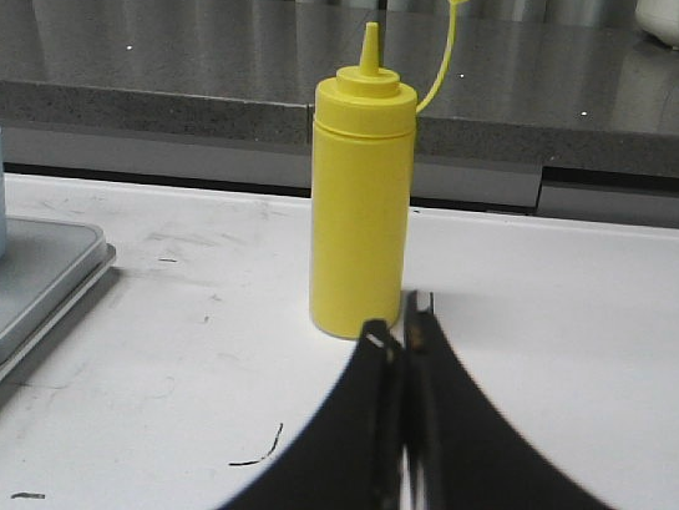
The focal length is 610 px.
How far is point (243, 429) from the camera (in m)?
0.336
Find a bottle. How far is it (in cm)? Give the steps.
Pixel: (359, 210)
Edges: (311, 142), (412, 164)
Size in the image = sqrt((412 - 311)^2 + (164 - 142)^2) = 103 px
Real size: about 6.2 cm
Distance = focal length * real size / size in the image = 610 * 6.2 / 103 = 36.7 cm
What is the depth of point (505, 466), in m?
0.068
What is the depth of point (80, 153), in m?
0.602
